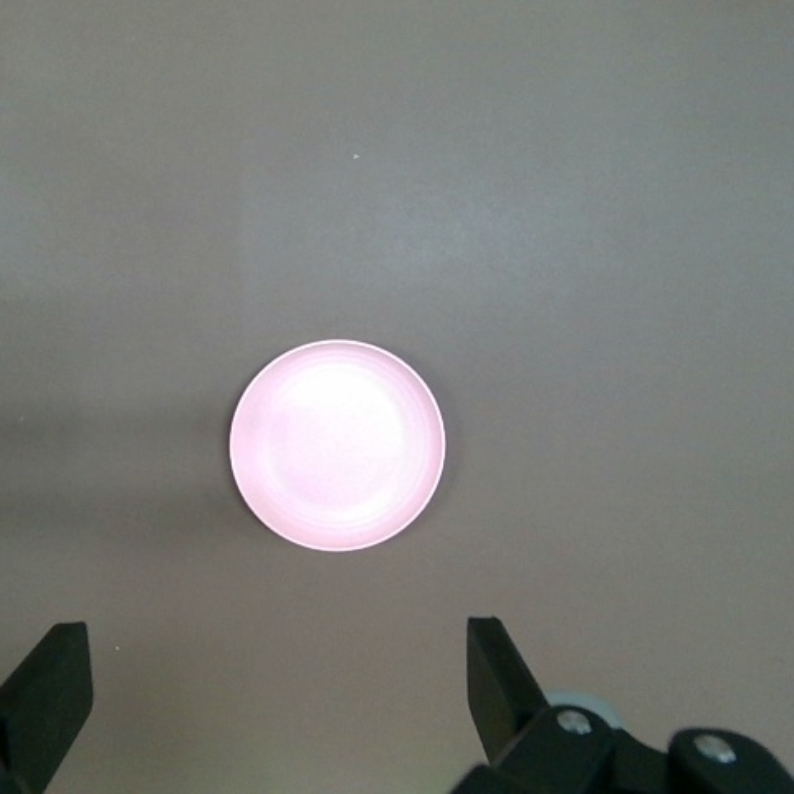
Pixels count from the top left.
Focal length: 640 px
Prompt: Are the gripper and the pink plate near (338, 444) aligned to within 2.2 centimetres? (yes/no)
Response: no

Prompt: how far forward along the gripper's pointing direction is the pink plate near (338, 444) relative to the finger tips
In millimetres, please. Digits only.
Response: 437

